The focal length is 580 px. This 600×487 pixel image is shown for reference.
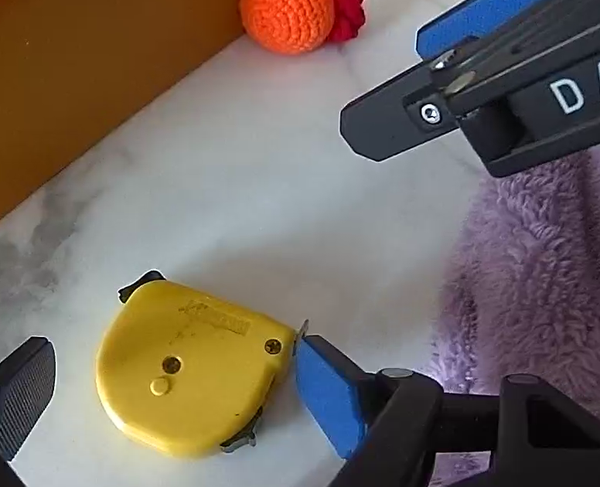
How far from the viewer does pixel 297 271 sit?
0.669 feet

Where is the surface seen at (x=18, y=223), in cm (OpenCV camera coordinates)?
(-11.1, -0.7, 21.2)

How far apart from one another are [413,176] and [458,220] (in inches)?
1.00

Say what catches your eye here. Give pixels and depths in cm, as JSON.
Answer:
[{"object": "yellow tape measure", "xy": [189, 375], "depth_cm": 15.2}]

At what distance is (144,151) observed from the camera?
230mm

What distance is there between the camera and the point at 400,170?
22.6 cm

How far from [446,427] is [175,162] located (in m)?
0.163

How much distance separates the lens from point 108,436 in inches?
6.79

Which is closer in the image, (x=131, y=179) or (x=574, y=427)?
(x=574, y=427)

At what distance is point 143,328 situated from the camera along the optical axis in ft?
0.509

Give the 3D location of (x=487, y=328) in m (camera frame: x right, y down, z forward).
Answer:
(0.064, 0.028, 0.188)

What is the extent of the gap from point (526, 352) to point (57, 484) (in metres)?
0.159

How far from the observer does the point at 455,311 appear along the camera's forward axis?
19.4 centimetres

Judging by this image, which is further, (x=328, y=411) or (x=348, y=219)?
(x=348, y=219)

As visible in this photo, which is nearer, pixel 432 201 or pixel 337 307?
pixel 337 307

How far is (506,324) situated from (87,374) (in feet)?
0.467

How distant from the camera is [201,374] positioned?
5.99 inches

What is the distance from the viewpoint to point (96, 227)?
0.212 meters
